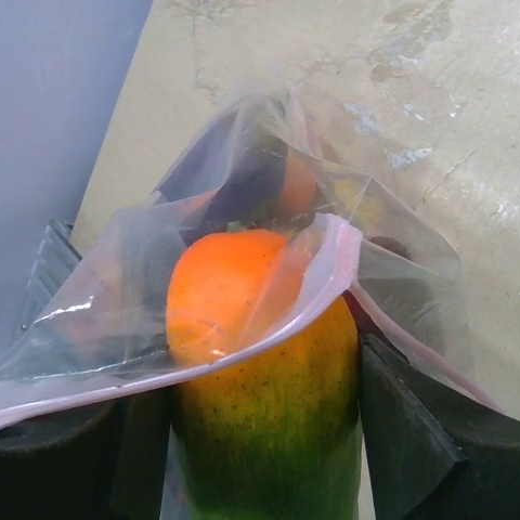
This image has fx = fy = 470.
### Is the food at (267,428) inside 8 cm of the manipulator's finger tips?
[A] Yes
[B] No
[A] Yes

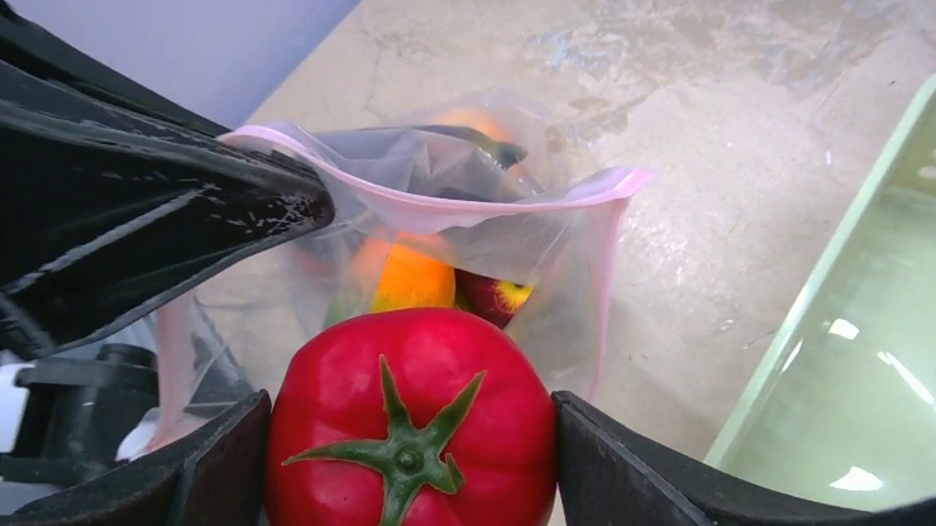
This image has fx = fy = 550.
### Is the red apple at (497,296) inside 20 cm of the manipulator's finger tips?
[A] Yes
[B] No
[A] Yes

